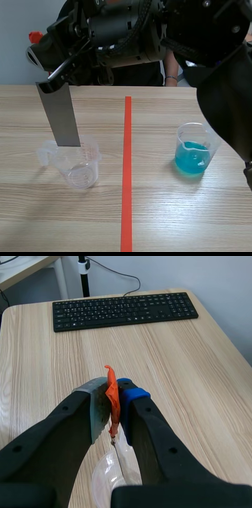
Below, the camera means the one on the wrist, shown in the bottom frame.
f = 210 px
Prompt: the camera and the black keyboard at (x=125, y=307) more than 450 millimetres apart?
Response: Yes

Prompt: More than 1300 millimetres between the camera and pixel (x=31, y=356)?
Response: No

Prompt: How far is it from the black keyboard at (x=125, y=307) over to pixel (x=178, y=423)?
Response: 380 millimetres

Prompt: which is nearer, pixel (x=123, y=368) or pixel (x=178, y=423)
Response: Closer: pixel (x=178, y=423)

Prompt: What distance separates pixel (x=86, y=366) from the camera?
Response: That's 491 millimetres.

